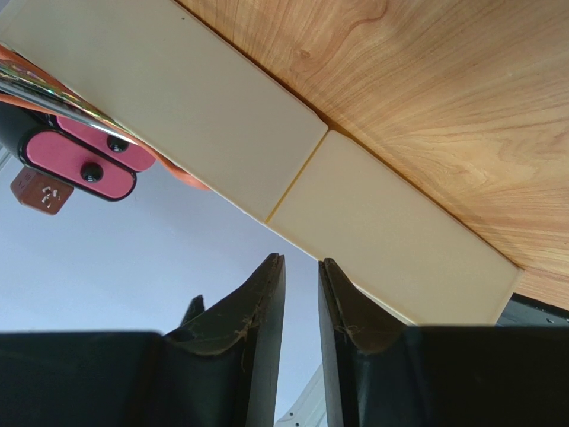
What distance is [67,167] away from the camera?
0.546 m

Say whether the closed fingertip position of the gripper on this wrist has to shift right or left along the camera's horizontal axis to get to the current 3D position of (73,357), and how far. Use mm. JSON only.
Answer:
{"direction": "left", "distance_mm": 24}

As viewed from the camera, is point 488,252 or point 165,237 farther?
point 165,237

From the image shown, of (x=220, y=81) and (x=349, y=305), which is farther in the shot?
(x=220, y=81)

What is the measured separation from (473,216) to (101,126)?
0.757ft

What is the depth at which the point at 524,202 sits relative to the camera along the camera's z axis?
0.167 metres

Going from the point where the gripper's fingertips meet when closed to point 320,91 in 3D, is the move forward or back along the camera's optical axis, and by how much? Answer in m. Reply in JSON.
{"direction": "forward", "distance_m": 0.050}

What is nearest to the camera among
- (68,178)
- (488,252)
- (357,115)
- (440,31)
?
(440,31)

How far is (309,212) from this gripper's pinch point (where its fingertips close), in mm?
82

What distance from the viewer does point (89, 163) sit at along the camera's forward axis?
56.4cm

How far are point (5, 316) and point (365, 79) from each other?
39.07 inches

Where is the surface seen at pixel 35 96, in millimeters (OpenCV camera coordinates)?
(-142, -67, 223)

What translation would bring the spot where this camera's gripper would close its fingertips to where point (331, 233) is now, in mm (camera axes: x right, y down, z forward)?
(23, -5, 82)

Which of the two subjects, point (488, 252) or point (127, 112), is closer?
point (127, 112)

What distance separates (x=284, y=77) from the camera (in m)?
0.216

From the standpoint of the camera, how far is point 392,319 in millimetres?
80

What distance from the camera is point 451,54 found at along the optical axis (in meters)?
0.113

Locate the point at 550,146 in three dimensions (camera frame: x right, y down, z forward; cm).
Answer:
(8.8, -2.2, 12.2)

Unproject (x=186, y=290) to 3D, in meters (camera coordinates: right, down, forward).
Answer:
(-0.233, 0.186, 0.929)

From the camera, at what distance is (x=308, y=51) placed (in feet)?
0.553

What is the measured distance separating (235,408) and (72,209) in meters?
0.938

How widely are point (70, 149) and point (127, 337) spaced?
1.911 feet

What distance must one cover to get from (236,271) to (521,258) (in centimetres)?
76.7

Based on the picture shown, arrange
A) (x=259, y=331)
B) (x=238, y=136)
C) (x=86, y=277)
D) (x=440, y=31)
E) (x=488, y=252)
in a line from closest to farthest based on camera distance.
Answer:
(x=259, y=331) < (x=440, y=31) < (x=238, y=136) < (x=488, y=252) < (x=86, y=277)

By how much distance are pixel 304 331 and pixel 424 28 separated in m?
0.932

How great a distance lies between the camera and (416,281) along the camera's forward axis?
0.243 meters

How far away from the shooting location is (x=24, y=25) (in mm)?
197
